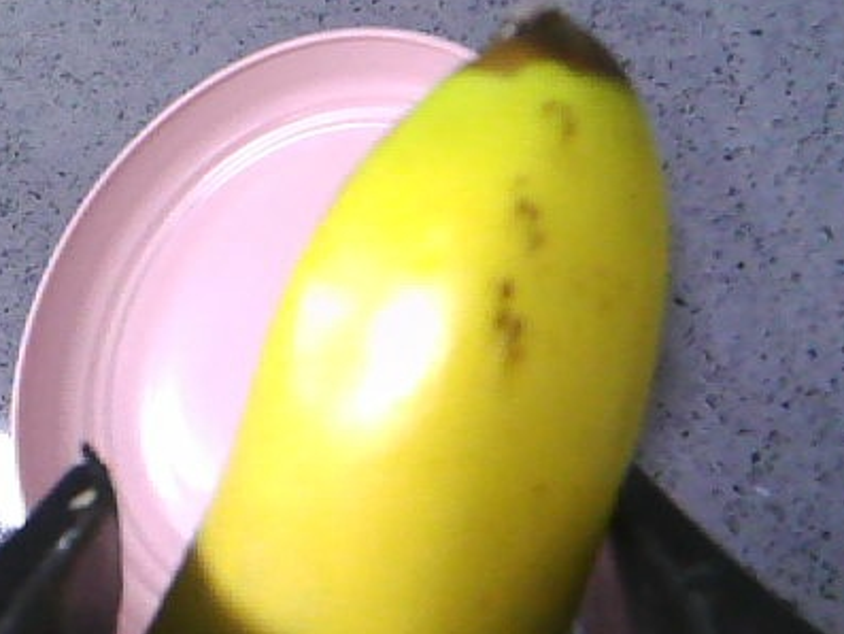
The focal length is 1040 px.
Is the target, the plate at 169,271, left or right of where the fingers are? Left
Determine the axial distance between the fingertips and the plate at 169,271. Roughly is fine. 24 cm
